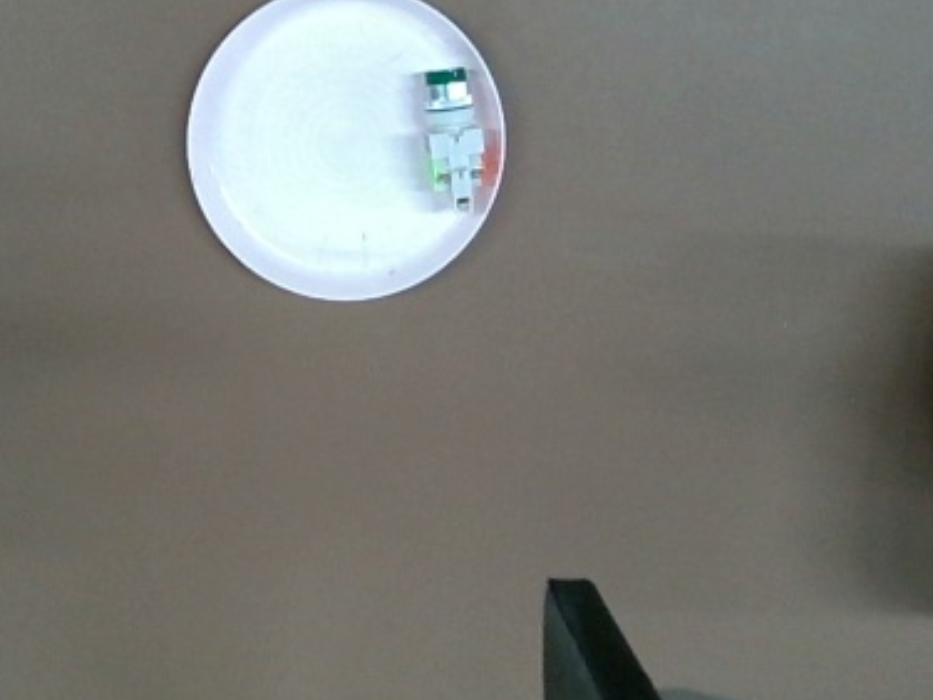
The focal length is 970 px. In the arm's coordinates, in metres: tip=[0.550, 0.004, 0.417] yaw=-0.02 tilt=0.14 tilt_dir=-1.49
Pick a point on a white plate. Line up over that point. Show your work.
White plate: at (306, 122)
Spot straight below the gripper: (300, 186)
Gap right in the picture: about 0.004 m
Gap up in the picture: about 0.038 m
Picture right, in the arm's axes = (cos(yaw), sin(yaw)) = (cos(-0.02), sin(-0.02)) = (1.000, -0.020)
Picture up, in the arm's axes = (-sin(yaw), cos(yaw)) = (0.020, 1.000)
Move = gap right * picture right + gap up * picture up = 0.004 * (1.000, -0.020) + 0.038 * (0.020, 1.000) = (0.005, 0.038) m
New position = tip + move = (0.550, 0.004) + (0.005, 0.038) = (0.555, 0.042) m
Distance to move = sqrt(0.005^2 + 0.038^2) = 0.038 m
Lined up already (within 0.02 m)? 0.038 >= 0.02, so no
